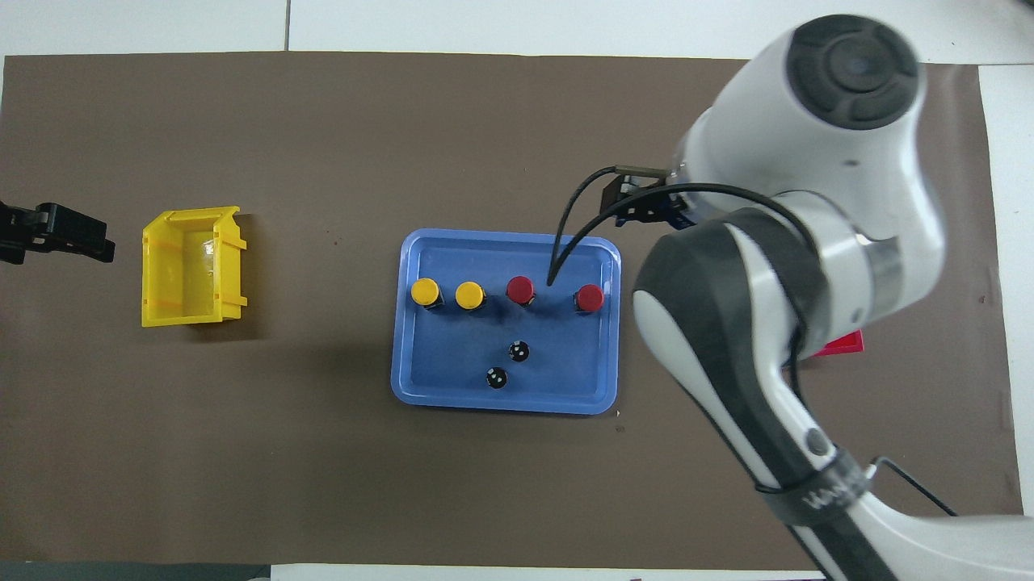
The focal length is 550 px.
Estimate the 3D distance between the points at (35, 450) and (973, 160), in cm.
152.1
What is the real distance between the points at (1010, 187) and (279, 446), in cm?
120.3
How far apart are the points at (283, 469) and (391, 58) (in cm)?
66.0
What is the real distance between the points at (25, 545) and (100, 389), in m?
0.239
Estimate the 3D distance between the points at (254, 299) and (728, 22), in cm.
88.0
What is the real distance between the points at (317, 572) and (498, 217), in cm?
59.5
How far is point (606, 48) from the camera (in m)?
0.903
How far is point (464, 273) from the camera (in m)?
0.857
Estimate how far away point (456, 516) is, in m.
0.817
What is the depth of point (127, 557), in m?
0.809
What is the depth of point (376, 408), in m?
0.838
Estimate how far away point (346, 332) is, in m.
0.850
